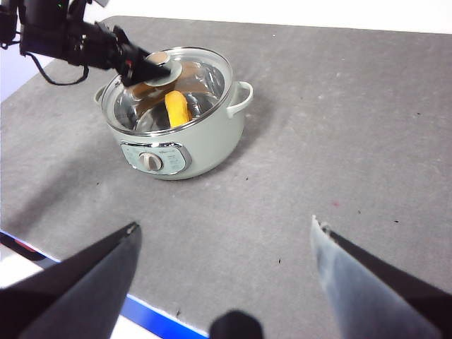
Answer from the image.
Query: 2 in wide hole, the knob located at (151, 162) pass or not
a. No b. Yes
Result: b
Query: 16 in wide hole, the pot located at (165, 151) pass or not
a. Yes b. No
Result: a
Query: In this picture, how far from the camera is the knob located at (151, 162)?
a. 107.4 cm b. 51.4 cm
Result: b
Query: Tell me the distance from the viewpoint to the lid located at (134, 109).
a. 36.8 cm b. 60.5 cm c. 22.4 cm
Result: b
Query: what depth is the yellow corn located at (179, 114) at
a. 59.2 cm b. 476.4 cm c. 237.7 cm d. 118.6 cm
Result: a
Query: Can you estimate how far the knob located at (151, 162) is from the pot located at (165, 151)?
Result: 3.2 cm
